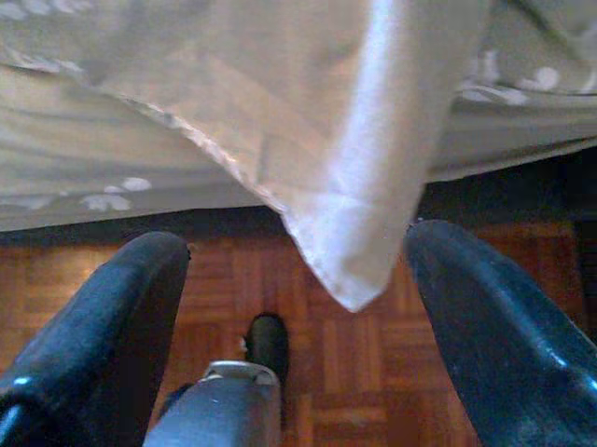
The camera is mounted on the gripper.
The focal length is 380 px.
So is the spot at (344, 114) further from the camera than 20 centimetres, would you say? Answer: No.
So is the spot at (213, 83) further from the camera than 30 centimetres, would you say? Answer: No.
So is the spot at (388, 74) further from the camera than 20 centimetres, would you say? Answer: No.
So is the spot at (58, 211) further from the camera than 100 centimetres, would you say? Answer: No.
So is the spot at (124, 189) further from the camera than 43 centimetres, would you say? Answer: No.
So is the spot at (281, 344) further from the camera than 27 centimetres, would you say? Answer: Yes.
